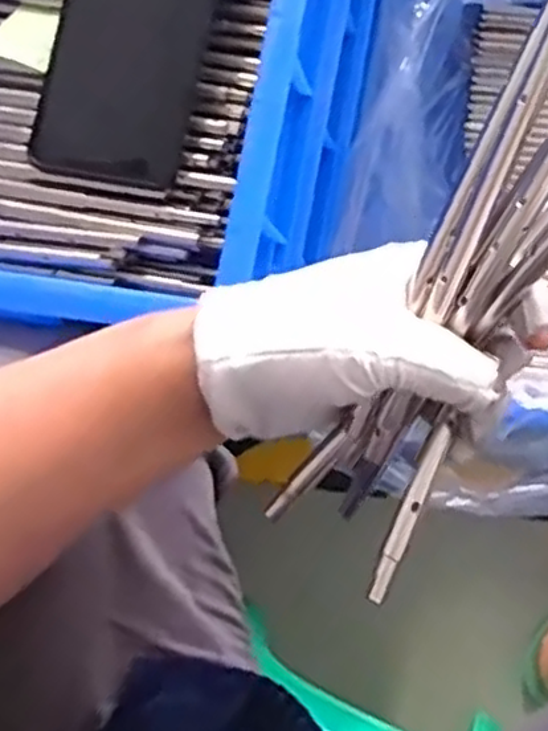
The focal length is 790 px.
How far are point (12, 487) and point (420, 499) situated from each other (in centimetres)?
14.0

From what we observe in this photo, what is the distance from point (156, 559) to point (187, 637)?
49 mm

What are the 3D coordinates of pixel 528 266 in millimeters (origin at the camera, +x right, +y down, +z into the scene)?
(88, -34, 264)

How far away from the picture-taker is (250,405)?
290mm

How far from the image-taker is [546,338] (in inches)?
10.74

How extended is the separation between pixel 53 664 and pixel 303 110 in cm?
29.8

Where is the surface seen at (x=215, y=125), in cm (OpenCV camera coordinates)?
(-3.2, -12.7, 41.0)

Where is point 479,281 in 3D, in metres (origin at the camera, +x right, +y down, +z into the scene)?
(0.073, -0.030, 0.272)

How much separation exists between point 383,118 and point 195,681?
1.213 ft

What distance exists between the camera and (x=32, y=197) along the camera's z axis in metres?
0.424

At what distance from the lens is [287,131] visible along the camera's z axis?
463 millimetres

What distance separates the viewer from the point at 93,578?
38.0 cm

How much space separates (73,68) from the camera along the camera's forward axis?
41.2 cm

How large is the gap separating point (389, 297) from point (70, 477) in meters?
0.128

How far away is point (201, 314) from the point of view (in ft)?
0.945

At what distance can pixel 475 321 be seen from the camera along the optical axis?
0.282 metres

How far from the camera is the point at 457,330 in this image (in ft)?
0.922
